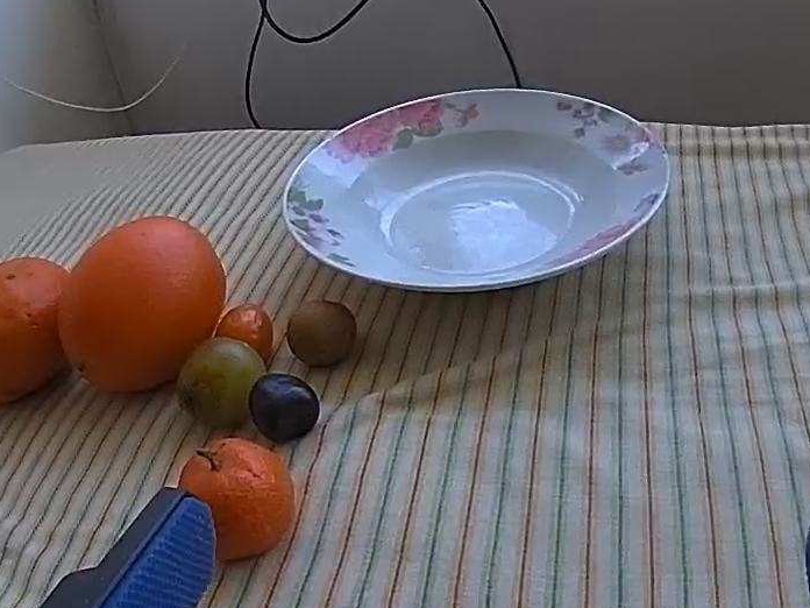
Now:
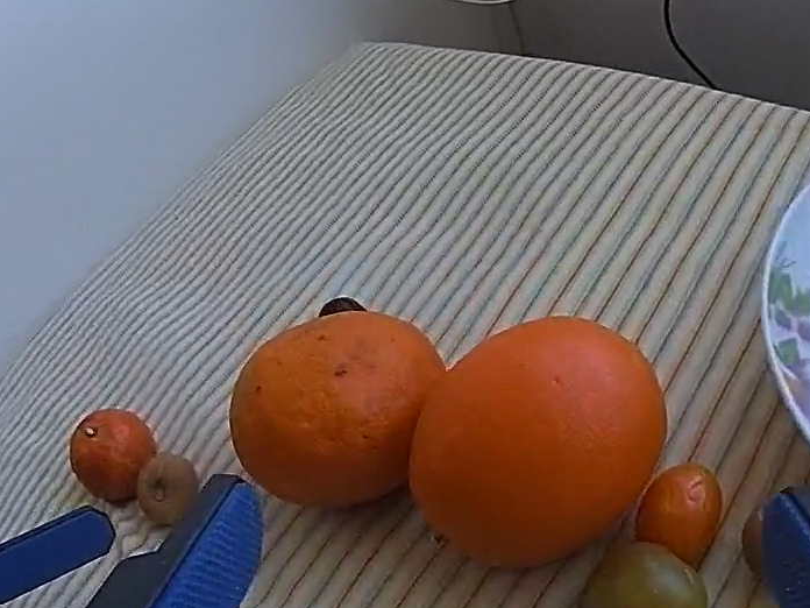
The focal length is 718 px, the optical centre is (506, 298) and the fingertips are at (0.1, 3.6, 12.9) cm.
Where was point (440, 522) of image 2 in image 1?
[80, 355]
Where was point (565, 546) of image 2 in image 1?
[168, 362]
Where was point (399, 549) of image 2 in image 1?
[62, 411]
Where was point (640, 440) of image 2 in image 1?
[202, 275]
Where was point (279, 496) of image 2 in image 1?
out of view
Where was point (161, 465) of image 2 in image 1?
out of view
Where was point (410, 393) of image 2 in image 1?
[56, 291]
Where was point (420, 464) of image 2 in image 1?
[64, 316]
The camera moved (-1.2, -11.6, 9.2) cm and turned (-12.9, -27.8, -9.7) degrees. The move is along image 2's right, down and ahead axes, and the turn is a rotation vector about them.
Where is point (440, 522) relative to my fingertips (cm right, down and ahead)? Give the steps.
Same point in image 1: (80, 355)
Lens distortion: significant, but it mostly cancels in the depth
Without the rotation = (80, 355) rotated by (12.9, 27.8, 9.7) degrees = (477, 157)
Shift in y = 157 − 522 = -365 px
Pixels from centre = 157 − 298 = -141 px
Depth = (focal length × move down − pixels from centre × move ahead) / shift = (718 × (-11.6) − (-141) × 9.2) / (-365) = (-8328.8 − (-1297.2)) / (-365) = -7031.6 / (-365) = 19.3 cm
Right of the camera ≈ -1.8 cm
Down from the camera ≈ 6.3 cm
Offset = (right, down, depth) − fingertips = (-1.8, 6.3, 19.3) − (0.1, 3.6, 12.9) = (-1.9, 2.7, 6.4) cm
Would closing now pinch that exact spot? no
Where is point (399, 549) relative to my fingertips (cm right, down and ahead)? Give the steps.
Same point in image 1: (62, 411)
Lens distortion: significant, but it mostly cancels in the depth
Without the rotation = (62, 411) rotated by (12.9, 27.8, 9.7) degrees = (459, 204)
Shift in y = 204 − 549 = -345 px
Pixels from centre = 204 − 298 = -94 px
Depth = (focal length × move down − pixels from centre × move ahead) / shift = (718 × (-11.6) − (-94) × 9.2) / (-345) = (-8328.8 − (-864.8)) / (-345) = -7464 / (-345) = 21.6 cm
Right of the camera ≈ -3.4 cm
Down from the camera ≈ 7.9 cm
Offset = (right, down, depth) − fingertips = (-3.4, 7.9, 21.6) − (0.1, 3.6, 12.9) = (-3.5, 4.3, 8.7) cm
Would closing now pinch that exact spot? no
